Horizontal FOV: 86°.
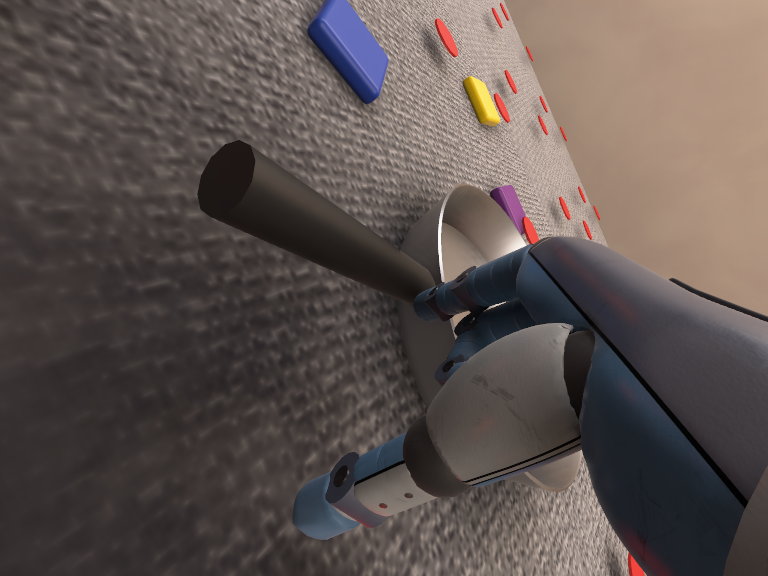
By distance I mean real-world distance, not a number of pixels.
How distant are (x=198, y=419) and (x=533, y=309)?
0.123 metres

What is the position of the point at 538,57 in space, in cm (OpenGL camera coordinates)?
(61.6, 91.9, -163.3)

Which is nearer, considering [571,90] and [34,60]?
[34,60]

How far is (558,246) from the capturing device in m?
0.105

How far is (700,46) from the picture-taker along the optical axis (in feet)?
4.567

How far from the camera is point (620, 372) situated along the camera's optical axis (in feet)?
0.207

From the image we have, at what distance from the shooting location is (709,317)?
6.2 centimetres

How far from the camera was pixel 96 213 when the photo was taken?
0.474 feet

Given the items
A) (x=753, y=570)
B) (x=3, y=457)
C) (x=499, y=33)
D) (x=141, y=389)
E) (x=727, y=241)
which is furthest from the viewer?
(x=727, y=241)

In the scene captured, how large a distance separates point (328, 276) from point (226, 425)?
0.099m

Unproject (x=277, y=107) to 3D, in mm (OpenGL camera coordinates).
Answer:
(-64, 108, -245)

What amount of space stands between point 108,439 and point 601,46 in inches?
75.23

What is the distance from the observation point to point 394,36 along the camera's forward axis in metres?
0.444

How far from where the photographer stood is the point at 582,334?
0.256 feet

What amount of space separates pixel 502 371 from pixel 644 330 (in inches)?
0.98

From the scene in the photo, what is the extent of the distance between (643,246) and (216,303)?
183.1 centimetres

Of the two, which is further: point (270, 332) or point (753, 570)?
point (270, 332)

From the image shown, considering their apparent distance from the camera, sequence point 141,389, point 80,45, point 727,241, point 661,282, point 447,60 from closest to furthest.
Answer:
point 661,282
point 141,389
point 80,45
point 447,60
point 727,241

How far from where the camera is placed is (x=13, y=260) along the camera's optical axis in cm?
12.2

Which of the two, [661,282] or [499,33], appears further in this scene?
[499,33]

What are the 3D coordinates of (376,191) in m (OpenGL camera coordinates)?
(-0.006, 0.072, -0.304)

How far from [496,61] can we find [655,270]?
3.866 ft

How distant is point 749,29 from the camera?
1.325 metres
